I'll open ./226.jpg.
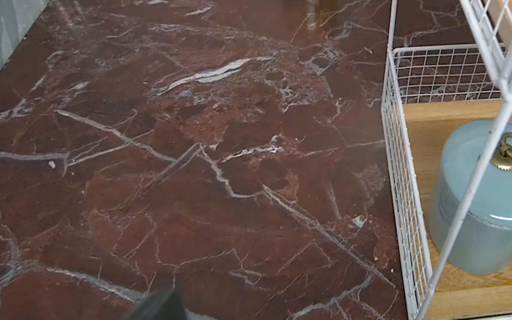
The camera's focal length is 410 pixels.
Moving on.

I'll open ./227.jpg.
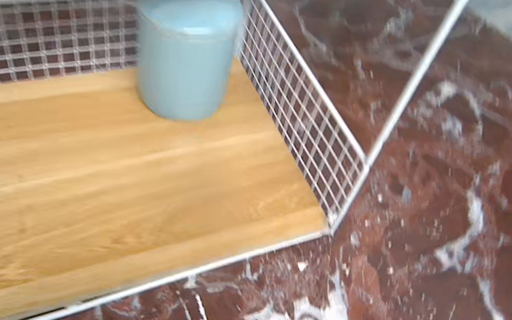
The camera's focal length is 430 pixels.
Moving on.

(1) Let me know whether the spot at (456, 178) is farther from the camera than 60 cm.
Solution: No.
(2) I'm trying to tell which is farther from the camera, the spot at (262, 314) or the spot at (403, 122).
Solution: The spot at (403, 122).
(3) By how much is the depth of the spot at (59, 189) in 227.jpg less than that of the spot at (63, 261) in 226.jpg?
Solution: 9.5 cm.
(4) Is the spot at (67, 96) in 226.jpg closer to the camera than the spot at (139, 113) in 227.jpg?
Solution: No.
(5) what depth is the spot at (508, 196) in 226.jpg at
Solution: About 23.6 cm.
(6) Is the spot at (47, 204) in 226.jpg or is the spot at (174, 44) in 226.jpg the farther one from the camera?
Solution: The spot at (174, 44) in 226.jpg.
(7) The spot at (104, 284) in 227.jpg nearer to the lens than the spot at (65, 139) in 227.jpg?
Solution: Yes.
